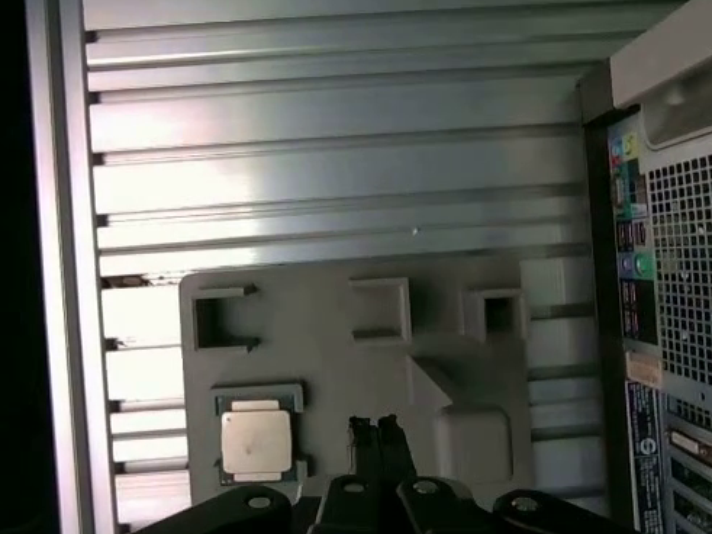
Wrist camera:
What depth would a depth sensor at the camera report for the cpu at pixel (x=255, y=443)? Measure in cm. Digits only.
35
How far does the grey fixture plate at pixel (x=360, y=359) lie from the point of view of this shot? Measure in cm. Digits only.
36
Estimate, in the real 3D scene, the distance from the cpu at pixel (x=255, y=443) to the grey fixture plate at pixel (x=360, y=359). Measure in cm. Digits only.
8
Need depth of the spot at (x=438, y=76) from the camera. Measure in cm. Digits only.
37
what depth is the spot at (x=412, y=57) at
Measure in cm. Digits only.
37
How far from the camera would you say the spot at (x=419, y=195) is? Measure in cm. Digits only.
37
